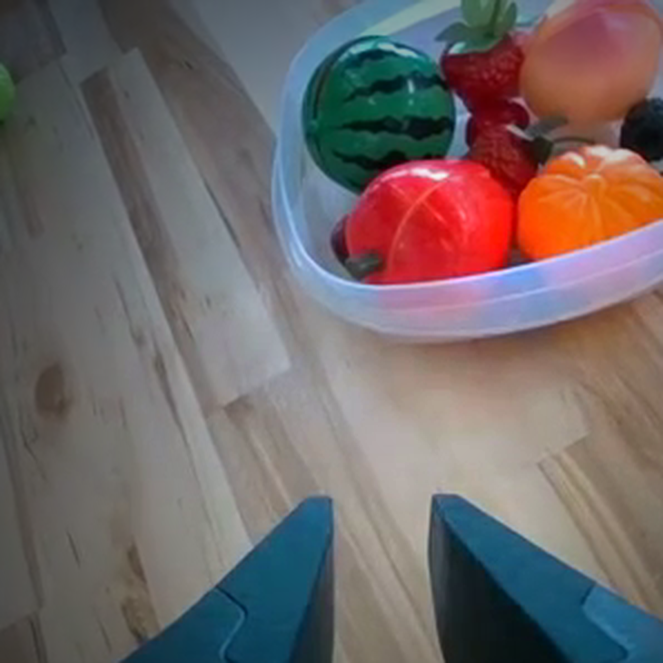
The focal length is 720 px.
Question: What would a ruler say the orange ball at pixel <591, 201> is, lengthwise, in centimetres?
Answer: close to 5.3 cm

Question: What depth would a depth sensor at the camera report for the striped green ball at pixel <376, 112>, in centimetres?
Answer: I'd estimate 28.9 cm.

